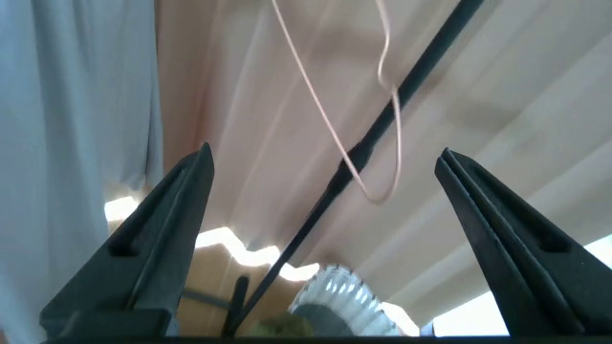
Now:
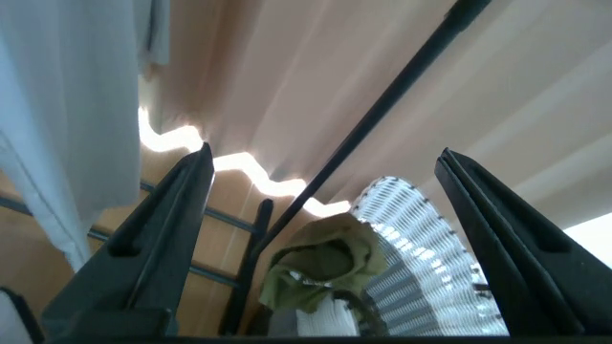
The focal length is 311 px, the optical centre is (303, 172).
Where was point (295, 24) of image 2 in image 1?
[252, 138]
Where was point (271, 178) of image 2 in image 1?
[248, 249]
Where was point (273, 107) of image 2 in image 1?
[244, 193]
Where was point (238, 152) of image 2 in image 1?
[219, 227]
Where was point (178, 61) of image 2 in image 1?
[164, 166]
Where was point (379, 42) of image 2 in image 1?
[318, 147]
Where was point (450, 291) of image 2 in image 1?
out of view
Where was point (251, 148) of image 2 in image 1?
[229, 223]
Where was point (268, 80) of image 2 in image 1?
[237, 175]
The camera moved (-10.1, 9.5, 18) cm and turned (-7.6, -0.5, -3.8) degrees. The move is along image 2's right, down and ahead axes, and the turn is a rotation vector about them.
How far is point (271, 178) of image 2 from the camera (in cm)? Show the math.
In image 1: (248, 249)
Lens distortion: small
Without the rotation = (248, 249) rotated by (7.6, 0.5, 3.8) degrees = (248, 203)
Shift in y = 203 - 178 = 25 px
Pixels from centre = 203 - 172 = 31 px
Depth = (focal length · move down - pixels from centre · move ahead) / shift = (311 · 9.5 - 31 · 18) / 25 = (2954.5 - 558) / 25 = 2396.5 / 25 = 95.9 cm
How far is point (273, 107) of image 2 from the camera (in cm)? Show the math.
In image 1: (244, 193)
Lens distortion: small
Without the rotation = (244, 193) rotated by (7.6, 0.5, 3.8) degrees = (247, 148)
Shift in y = 148 - 107 = 41 px
Pixels from centre = 148 - 172 = -24 px
Depth = (focal length · move down - pixels from centre · move ahead) / shift = (311 · 9.5 - (-24) · 18) / 41 = (2954.5 - (-432)) / 41 = 3386.5 / 41 = 82.6 cm
